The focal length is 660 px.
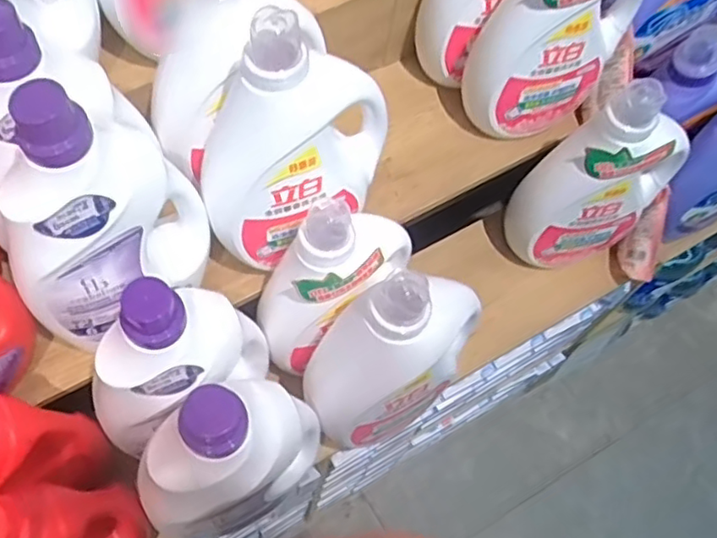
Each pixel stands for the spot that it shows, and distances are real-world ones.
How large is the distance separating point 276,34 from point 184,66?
0.582 ft

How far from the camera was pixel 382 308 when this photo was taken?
0.639 meters

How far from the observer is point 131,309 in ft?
1.883

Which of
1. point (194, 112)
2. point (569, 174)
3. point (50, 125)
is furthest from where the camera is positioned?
point (569, 174)

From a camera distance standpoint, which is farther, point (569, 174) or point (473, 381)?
point (473, 381)

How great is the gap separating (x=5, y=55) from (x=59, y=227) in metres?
0.164

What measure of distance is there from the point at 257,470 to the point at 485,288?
25.74 inches

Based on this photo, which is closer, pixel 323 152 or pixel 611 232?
pixel 323 152

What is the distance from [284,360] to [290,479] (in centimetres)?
16.6

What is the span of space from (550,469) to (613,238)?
3.244 ft

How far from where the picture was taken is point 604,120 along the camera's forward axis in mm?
868

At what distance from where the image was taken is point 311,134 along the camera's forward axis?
2.211ft

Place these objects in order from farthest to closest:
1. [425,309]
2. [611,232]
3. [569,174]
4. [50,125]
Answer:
[611,232] > [569,174] > [425,309] > [50,125]

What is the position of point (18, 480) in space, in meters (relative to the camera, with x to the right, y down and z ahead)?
(-0.356, 0.222, 0.640)

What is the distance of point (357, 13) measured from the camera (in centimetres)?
100.9

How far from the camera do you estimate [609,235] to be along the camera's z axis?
1047 mm

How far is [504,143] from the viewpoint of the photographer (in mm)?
1015

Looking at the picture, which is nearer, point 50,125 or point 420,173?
point 50,125

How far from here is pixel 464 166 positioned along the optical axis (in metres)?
1.017

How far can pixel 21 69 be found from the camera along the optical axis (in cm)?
59.6

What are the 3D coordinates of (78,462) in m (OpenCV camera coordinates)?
(-0.320, 0.220, 0.706)

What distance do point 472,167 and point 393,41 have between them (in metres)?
0.239

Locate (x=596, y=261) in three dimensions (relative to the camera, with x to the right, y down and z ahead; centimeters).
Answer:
(37.5, -0.8, 111.0)
